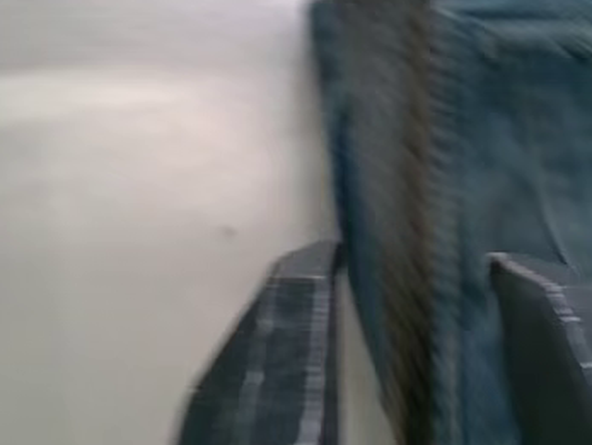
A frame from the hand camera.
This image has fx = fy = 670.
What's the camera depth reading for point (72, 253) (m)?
roughly 0.263 metres
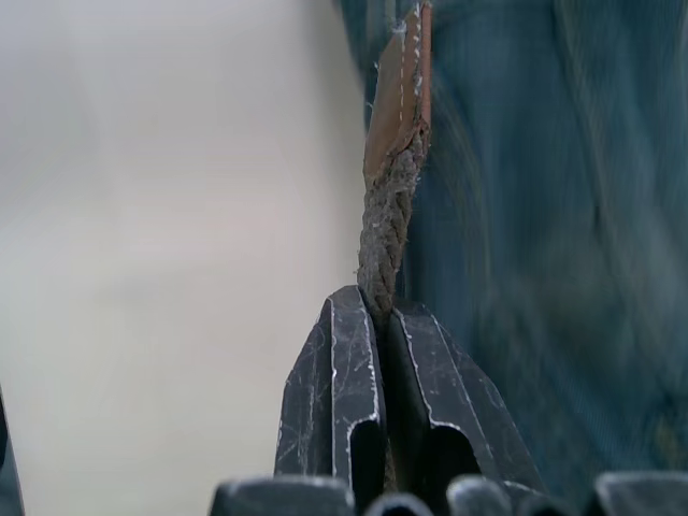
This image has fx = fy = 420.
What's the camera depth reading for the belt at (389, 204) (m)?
roughly 0.077 metres
